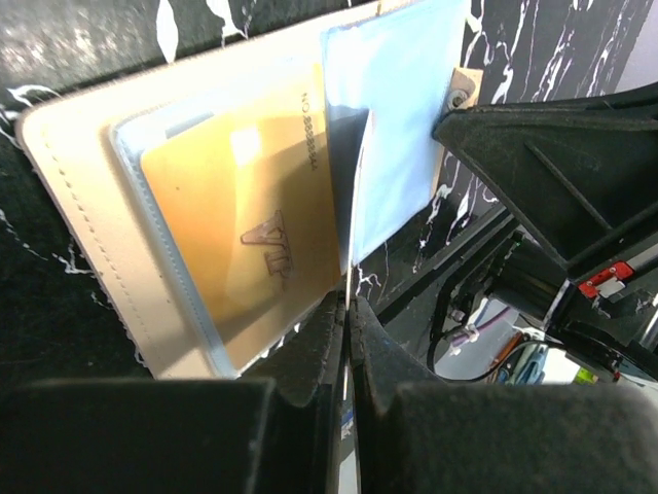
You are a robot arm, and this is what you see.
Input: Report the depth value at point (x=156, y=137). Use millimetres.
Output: ~101 millimetres
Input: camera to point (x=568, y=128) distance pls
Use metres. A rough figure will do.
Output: ~0.17 metres
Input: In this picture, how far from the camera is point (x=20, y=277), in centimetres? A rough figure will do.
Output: ~10 centimetres
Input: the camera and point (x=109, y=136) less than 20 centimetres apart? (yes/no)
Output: yes
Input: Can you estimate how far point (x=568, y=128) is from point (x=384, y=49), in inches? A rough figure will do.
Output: ~3 inches
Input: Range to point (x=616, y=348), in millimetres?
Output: ~306 millimetres
